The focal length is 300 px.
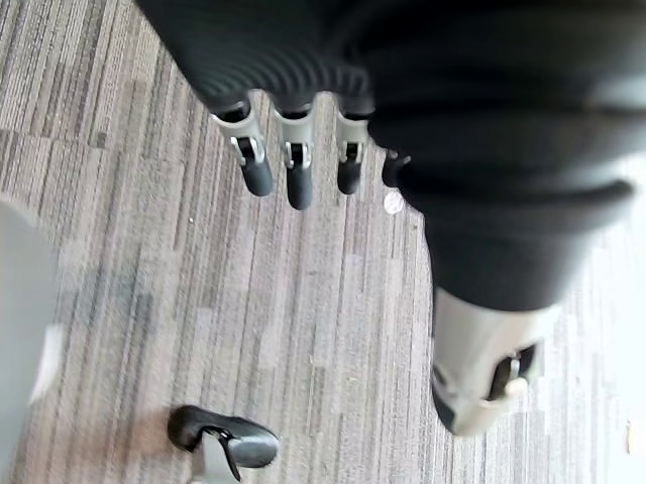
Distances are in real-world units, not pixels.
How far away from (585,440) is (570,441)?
0.10 meters

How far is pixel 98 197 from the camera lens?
1.748ft

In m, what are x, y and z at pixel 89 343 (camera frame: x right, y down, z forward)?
(-0.407, 0.158, 0.515)

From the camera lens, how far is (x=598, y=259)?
1.07 m

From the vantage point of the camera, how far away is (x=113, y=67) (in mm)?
555

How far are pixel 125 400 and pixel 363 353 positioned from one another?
0.46m

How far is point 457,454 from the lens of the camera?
31.10 inches

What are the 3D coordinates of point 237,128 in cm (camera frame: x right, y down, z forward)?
(-4.0, -5.2, 13.1)

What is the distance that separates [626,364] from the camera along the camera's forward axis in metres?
1.13

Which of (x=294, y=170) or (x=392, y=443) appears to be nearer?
(x=294, y=170)

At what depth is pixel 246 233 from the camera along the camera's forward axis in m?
0.62

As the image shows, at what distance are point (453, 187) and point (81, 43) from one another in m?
0.75

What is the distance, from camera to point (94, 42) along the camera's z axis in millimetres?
547

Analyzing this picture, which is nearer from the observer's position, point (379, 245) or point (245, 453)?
point (245, 453)

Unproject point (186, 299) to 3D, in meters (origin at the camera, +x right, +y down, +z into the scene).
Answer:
(-0.271, 0.094, 0.571)

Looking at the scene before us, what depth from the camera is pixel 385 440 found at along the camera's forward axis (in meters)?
0.70

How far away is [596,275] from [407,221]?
2.595 ft

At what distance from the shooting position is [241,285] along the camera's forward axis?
0.61m

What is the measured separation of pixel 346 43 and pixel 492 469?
43.17 inches

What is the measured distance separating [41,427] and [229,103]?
669mm

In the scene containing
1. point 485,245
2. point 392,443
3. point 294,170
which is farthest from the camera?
point 392,443

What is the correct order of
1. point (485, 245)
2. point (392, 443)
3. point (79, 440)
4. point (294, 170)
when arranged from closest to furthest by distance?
1. point (485, 245)
2. point (294, 170)
3. point (79, 440)
4. point (392, 443)
